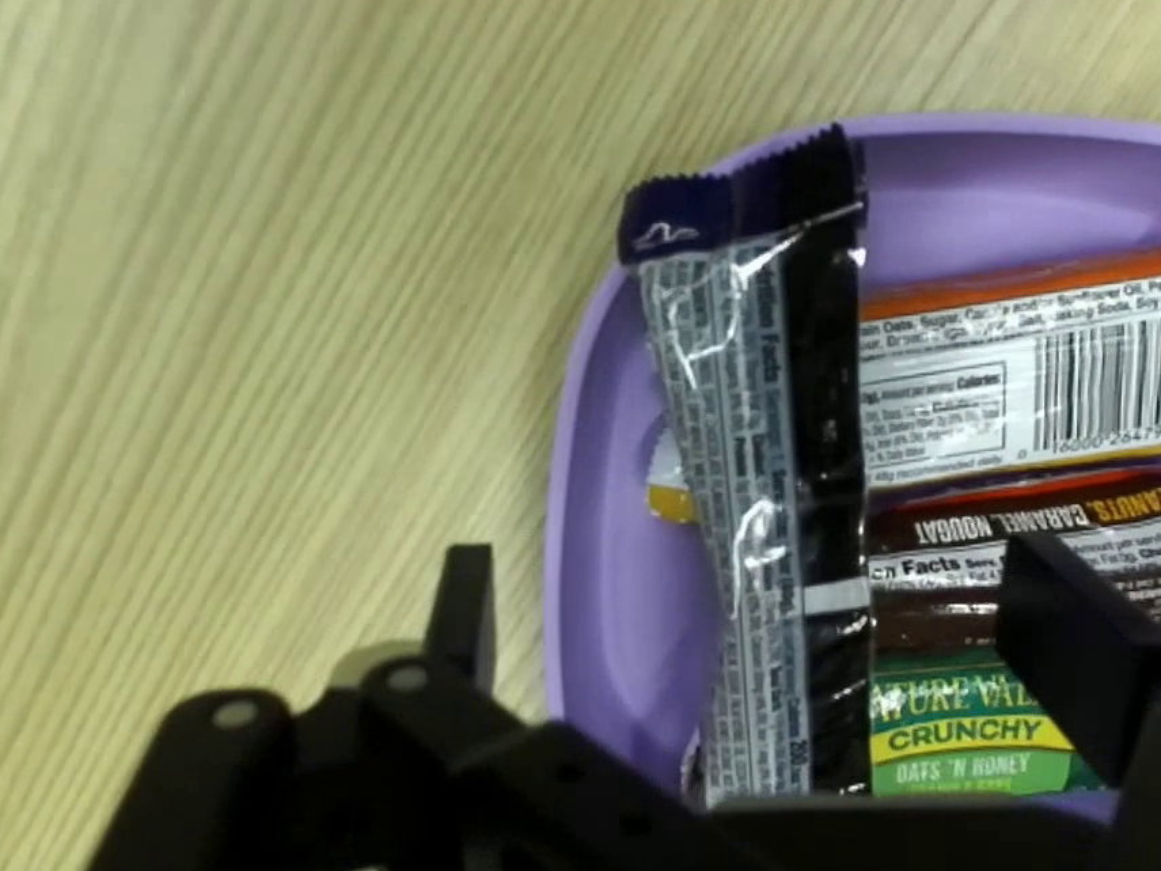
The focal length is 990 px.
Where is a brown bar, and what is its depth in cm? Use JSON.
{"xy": [1152, 537], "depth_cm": 21.4}
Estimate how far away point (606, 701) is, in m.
0.247
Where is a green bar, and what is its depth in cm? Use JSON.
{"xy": [962, 734], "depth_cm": 23.1}
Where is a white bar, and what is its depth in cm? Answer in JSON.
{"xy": [1058, 375], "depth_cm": 20.1}
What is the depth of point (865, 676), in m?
0.210
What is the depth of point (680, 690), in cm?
25.3
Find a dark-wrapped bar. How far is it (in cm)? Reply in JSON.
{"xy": [771, 468], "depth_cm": 19.0}
